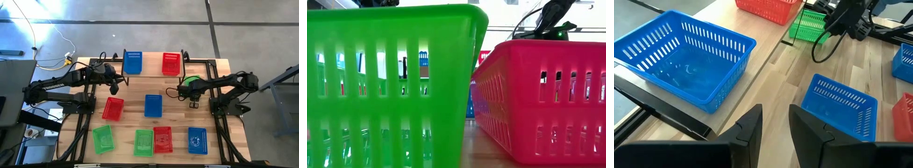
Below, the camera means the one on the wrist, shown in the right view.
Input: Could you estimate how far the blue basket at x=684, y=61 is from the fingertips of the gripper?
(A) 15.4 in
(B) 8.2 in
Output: (B)
